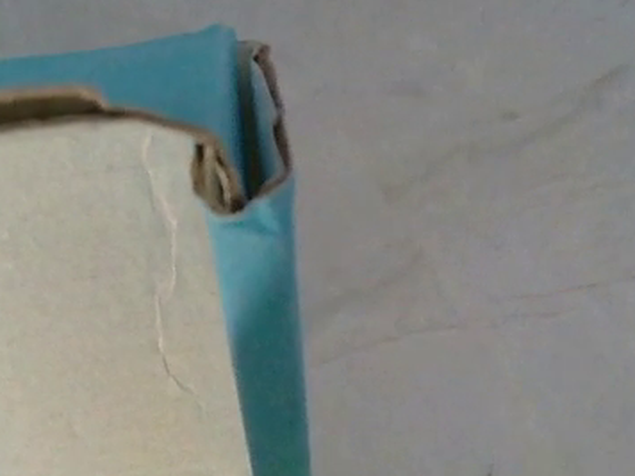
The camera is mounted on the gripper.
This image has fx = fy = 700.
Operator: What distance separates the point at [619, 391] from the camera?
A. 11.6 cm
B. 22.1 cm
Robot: B
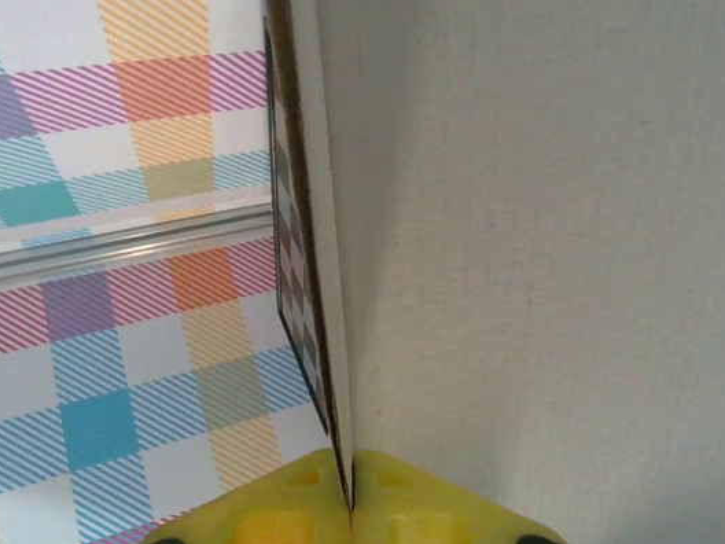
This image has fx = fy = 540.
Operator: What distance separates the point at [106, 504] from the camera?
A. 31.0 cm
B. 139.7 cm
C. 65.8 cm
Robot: C
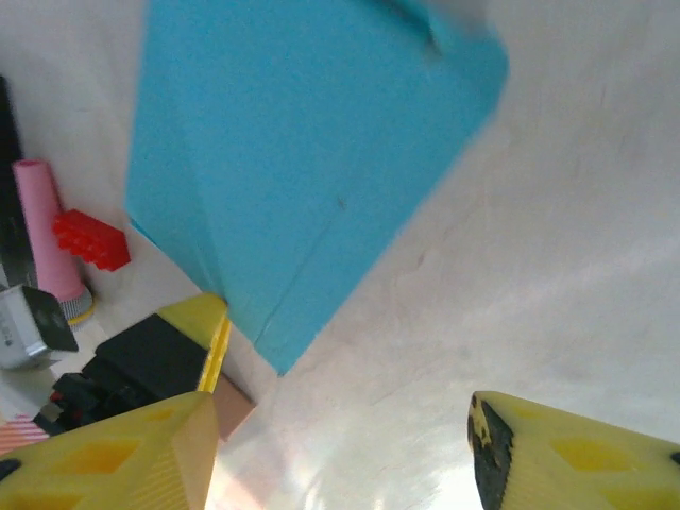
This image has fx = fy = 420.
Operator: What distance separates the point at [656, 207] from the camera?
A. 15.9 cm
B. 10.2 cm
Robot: A
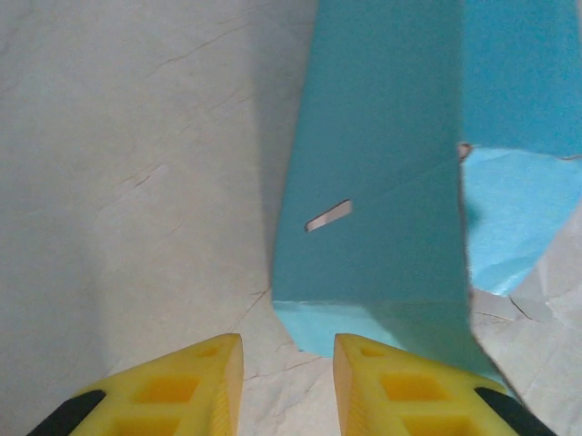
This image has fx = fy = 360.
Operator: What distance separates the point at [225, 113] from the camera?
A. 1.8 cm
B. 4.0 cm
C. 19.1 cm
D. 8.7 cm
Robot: C
